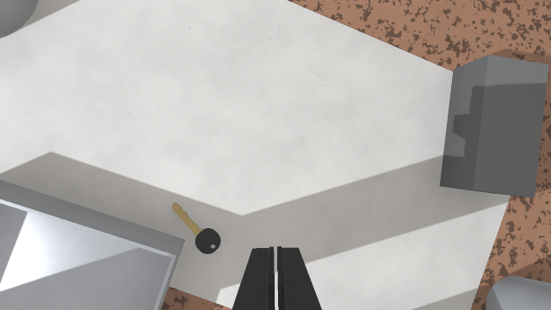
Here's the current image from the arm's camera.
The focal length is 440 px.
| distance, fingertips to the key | 22.3 centimeters |
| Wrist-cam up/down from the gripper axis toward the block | up |
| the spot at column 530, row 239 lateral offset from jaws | 23.6 centimeters to the right |
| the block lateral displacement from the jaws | 17.3 centimeters to the right |
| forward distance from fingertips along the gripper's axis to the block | 19.6 centimeters |
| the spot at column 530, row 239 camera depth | 40.2 centimeters |
